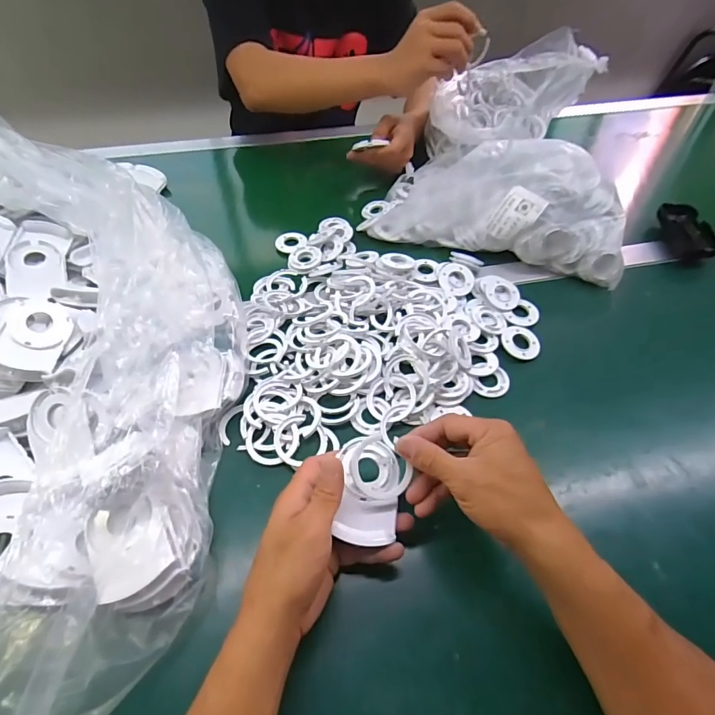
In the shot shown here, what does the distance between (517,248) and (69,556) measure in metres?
0.585

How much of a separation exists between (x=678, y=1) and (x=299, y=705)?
2422 mm

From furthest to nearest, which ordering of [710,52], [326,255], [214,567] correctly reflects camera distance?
[710,52] → [326,255] → [214,567]

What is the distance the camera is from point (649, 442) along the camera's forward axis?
437 millimetres

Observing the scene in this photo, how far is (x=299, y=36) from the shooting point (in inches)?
30.46

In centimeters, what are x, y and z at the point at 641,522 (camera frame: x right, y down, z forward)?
(25.4, 14.8, 39.1)

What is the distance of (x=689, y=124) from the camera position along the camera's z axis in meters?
1.064

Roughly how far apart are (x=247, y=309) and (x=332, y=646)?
34.6cm

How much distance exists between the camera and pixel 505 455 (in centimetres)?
31.7

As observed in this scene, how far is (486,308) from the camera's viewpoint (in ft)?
1.735

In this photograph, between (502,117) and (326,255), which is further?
(502,117)

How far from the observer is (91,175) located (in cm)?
54.0

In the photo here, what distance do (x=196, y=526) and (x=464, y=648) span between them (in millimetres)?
232

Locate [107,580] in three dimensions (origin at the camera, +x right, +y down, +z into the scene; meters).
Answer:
(-0.188, 0.167, 0.328)

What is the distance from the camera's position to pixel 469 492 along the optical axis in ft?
1.027

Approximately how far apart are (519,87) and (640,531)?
663mm

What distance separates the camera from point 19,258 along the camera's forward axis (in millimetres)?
507

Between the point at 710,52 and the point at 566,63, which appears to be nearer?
the point at 566,63

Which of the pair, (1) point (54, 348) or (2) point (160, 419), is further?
(1) point (54, 348)

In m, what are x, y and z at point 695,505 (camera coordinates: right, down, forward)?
(0.310, 0.136, 0.402)

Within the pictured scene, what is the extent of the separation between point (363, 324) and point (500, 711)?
365 millimetres

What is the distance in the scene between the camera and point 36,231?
21.02 inches

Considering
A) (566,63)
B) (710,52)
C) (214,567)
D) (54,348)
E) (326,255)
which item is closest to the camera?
(214,567)
